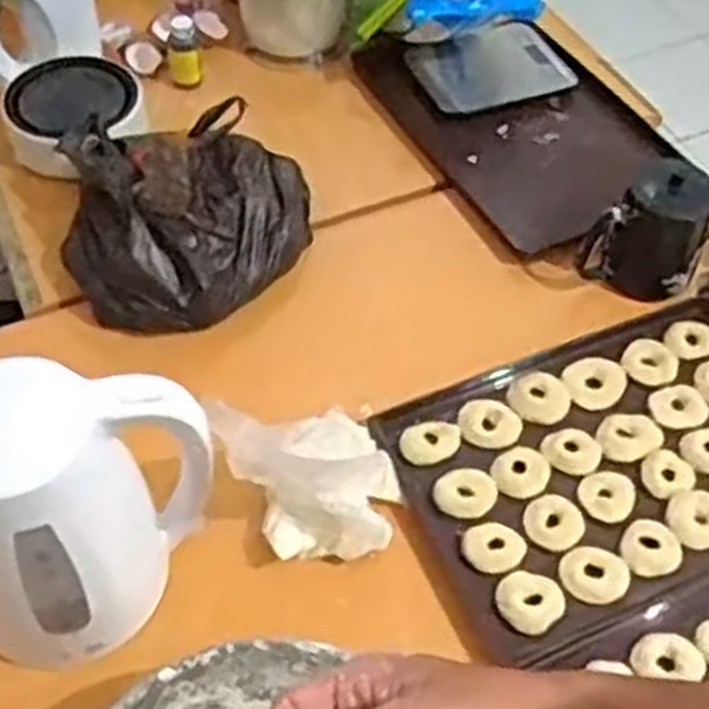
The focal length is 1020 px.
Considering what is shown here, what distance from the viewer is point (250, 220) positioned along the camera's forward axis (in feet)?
3.055

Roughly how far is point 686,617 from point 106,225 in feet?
1.927

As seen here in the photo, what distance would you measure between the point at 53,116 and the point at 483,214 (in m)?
0.460

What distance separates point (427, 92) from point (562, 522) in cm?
55.7

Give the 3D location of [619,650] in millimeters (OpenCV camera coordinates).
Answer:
(198, 220, 775)

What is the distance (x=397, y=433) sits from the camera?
887 millimetres

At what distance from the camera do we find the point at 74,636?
0.735 m

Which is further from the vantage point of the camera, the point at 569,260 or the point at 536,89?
the point at 536,89

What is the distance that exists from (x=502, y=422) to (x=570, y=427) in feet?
0.195

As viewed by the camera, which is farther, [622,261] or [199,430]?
[622,261]

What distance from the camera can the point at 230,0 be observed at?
4.008 ft

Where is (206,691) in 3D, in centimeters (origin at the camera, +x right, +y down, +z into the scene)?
(-9.7, 22.1, 68.4)

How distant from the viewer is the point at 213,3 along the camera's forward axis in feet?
4.027

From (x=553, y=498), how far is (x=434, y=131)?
0.456 m

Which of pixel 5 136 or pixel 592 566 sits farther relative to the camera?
pixel 5 136

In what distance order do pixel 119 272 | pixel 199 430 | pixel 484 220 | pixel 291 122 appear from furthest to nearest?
pixel 291 122 → pixel 484 220 → pixel 119 272 → pixel 199 430

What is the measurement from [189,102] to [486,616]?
66.9 centimetres

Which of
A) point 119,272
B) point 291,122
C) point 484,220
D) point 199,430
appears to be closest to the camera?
point 199,430

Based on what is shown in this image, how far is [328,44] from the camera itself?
1.173 meters

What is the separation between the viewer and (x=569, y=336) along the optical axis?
0.998 meters

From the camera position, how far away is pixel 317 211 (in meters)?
1.190

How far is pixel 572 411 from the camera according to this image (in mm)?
896

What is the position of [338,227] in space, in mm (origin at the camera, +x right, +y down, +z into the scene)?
(-17, -131, 1044)
